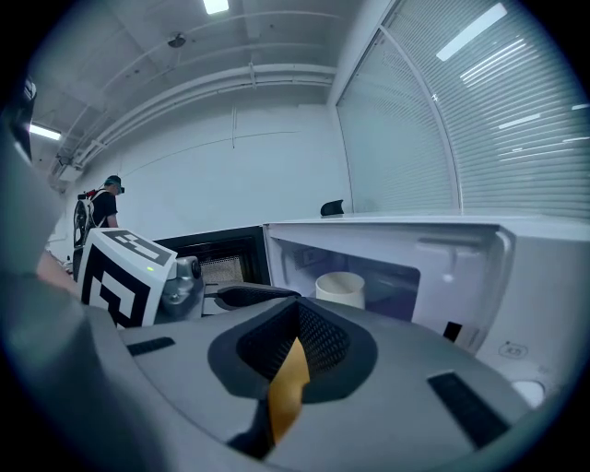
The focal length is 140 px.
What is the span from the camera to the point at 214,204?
1.72m

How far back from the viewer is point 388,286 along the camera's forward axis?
0.33 meters

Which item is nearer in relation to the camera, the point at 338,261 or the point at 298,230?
the point at 298,230

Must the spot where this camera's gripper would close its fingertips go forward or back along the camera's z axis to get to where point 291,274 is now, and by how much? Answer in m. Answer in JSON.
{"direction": "forward", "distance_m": 0.270}

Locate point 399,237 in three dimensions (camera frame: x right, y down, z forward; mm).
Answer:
(73, 4, 86)

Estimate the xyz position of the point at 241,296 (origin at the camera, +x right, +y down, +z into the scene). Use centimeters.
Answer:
(-6.8, 7.8, 15.5)

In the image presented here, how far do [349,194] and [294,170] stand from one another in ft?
2.60

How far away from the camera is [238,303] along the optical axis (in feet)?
0.50

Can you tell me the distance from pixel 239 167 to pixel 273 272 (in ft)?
6.07

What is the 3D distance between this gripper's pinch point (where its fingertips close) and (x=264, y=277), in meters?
0.25

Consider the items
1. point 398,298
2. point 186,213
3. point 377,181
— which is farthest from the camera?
point 186,213

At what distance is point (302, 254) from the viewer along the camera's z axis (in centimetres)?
40.5

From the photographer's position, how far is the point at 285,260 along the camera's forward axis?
35.3 centimetres

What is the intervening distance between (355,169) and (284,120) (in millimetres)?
1298

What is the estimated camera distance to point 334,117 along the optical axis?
1.54 m

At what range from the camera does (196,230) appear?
1.71m

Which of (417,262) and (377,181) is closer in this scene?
(417,262)

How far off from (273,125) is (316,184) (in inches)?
43.05

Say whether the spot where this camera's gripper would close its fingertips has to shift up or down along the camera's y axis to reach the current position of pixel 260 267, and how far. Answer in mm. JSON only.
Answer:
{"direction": "down", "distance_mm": 33}

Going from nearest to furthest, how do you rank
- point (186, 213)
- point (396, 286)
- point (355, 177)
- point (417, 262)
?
point (417, 262)
point (396, 286)
point (355, 177)
point (186, 213)

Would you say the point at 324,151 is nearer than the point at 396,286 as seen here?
No

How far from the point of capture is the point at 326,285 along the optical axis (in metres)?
0.24

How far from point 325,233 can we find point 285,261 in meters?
0.22

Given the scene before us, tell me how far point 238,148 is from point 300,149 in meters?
0.87

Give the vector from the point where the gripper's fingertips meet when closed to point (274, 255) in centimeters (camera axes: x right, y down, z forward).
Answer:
(-4.6, 0.3, 22.2)

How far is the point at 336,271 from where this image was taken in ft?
1.54

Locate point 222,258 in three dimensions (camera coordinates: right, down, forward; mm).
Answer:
(-169, 60, 293)
